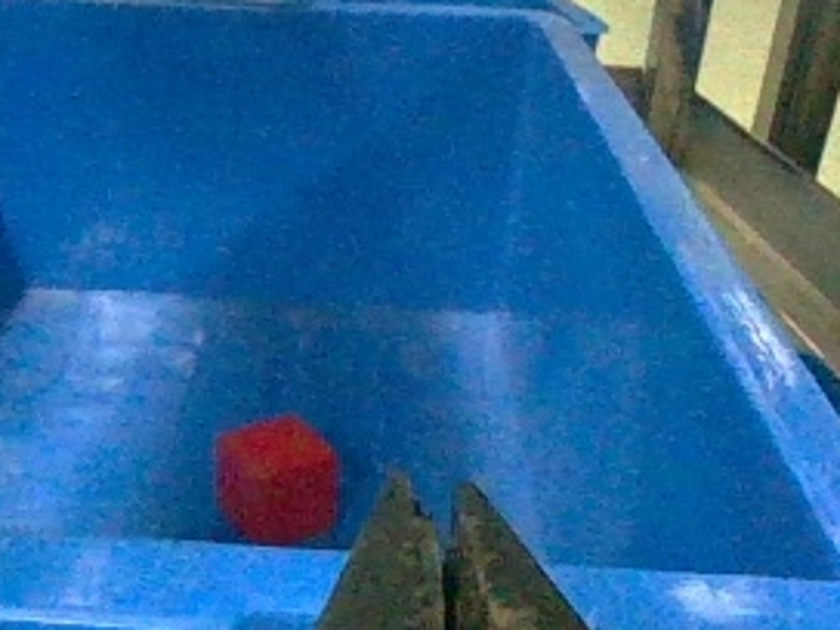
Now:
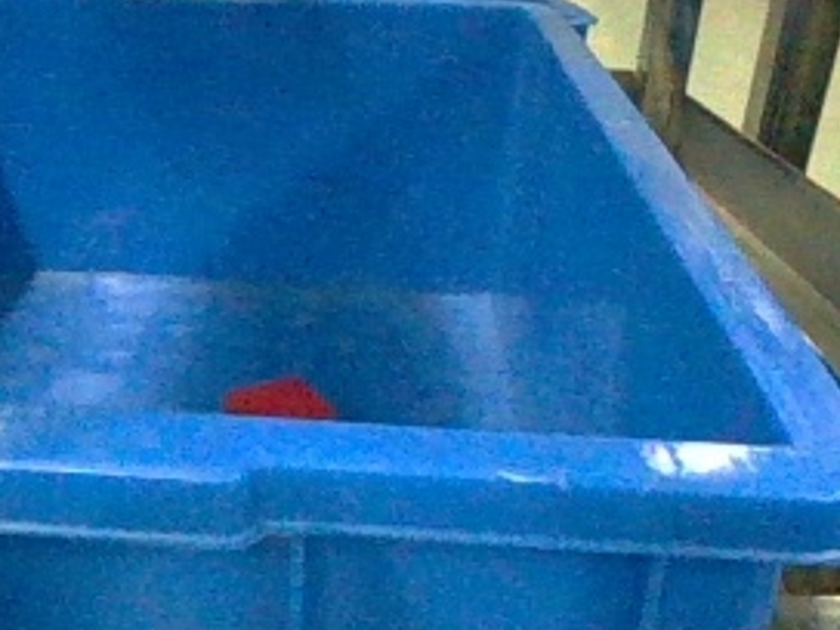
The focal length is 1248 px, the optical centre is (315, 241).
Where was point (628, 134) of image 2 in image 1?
[641, 163]
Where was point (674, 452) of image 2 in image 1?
[715, 589]
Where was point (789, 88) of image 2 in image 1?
[800, 85]
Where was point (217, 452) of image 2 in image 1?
[204, 592]
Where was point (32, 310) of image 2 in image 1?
[21, 332]
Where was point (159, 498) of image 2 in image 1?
out of view
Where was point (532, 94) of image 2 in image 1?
[541, 110]
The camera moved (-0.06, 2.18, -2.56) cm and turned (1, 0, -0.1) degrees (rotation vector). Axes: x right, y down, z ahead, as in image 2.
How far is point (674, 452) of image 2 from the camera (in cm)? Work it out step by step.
In image 1: (715, 589)
Lens distortion: small
Without the rotation = (715, 589) rotated by (-1, 0, 0.1) degrees = (716, 613)
Parallax in y = 613 - 452 = 161 px
Pixels from centre = 613 - 241 = 372 px
Depth = (focal length * move down - pixels from centre * move ahead) / parallax = (1248 * 2.18 - 372 * (-2.56)) / 161 = (2720.64 - (-952.32)) / 161 = 3672.96 / 161 = 22.8 cm
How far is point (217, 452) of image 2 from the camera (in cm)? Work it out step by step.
In image 1: (204, 592)
Lens distortion: small
Without the rotation = (204, 592) rotated by (-1, 0, 0.1) degrees = (203, 615)
Parallax in y = 615 - 452 = 163 px
Pixels from centre = 615 - 241 = 374 px
Depth = (focal length * move down - pixels from centre * move ahead) / parallax = (1248 * 2.18 - 374 * (-2.56)) / 163 = (2720.64 - (-957.44)) / 163 = 3678.08 / 163 = 22.6 cm
